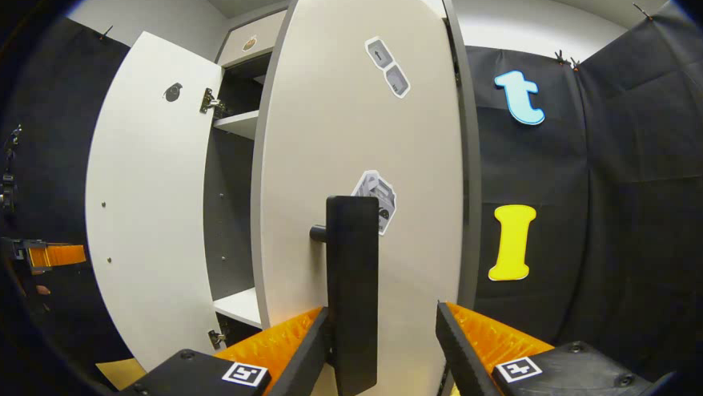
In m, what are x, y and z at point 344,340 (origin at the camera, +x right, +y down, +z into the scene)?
(-0.006, 0.086, 0.118)

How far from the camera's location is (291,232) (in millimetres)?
131

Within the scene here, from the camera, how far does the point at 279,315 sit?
0.397 ft

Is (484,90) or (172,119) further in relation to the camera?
(484,90)

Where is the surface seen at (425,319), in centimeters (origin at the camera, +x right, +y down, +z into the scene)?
(7.0, 13.7, 22.0)

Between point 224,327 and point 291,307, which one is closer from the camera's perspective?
point 291,307

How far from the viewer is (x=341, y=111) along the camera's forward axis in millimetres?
154

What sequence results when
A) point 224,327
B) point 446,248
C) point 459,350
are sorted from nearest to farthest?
point 459,350 < point 446,248 < point 224,327

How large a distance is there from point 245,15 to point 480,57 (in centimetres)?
152.0

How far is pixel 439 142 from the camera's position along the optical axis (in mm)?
241

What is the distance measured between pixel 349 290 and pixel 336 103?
12.4 centimetres

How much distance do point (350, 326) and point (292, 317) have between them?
0.032m

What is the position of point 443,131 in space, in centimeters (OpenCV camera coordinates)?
(9.4, -7.8, 24.5)

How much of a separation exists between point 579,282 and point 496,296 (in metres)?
0.378

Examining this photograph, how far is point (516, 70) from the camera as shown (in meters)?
0.748

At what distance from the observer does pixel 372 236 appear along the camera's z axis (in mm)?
128

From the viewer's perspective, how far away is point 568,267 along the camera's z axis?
674 mm

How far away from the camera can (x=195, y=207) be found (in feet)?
1.438

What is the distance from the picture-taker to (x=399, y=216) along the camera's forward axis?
0.193m

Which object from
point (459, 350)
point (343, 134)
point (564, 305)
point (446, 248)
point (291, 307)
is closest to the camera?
point (459, 350)

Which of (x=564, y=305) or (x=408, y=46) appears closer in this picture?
(x=408, y=46)

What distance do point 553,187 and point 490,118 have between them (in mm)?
371

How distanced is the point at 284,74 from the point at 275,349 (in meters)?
0.154
